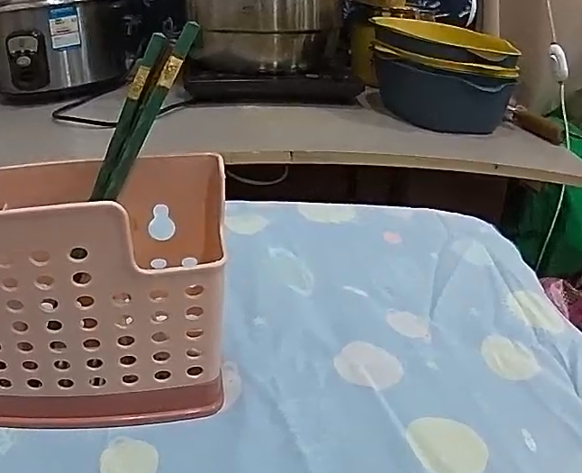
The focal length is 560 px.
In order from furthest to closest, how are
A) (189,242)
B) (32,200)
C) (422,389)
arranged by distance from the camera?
(422,389) → (189,242) → (32,200)

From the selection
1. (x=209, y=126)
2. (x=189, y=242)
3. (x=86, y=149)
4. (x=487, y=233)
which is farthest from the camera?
(x=209, y=126)

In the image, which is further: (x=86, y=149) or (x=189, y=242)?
(x=86, y=149)

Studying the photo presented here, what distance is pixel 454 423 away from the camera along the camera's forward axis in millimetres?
336

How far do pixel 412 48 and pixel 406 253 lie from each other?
0.373 m

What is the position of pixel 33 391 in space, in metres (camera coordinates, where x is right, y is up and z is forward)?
(-0.148, -0.087, 0.289)

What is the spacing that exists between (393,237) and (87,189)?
330 mm

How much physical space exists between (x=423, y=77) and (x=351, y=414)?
0.575 metres

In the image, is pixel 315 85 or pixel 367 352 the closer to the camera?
pixel 367 352

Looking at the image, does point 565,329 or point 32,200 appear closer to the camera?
point 32,200

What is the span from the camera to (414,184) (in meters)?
0.816

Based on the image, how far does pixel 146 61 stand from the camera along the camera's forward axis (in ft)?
0.919

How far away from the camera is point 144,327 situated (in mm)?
286

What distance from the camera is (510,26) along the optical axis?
3.513 feet

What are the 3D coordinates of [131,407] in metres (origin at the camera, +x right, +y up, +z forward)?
(-0.093, -0.101, 0.309)

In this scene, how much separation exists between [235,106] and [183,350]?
0.607 meters

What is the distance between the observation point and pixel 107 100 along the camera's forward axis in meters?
0.888

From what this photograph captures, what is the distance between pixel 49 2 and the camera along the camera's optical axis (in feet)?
2.656

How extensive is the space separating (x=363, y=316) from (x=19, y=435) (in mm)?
264

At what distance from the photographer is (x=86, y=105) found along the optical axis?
2.810 feet

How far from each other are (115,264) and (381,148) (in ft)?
1.704

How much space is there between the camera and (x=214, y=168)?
31.1cm

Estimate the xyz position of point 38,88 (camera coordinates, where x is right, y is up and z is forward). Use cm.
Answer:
(-40.6, 27.0, 86.3)
